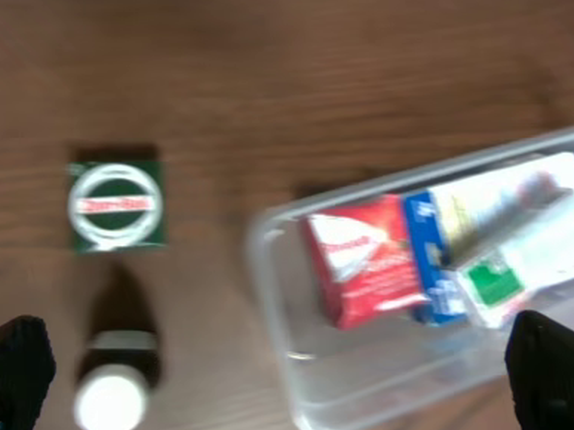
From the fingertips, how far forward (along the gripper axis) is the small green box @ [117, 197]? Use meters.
0.214
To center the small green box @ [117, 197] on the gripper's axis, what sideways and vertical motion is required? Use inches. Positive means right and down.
-4.0, 3.5
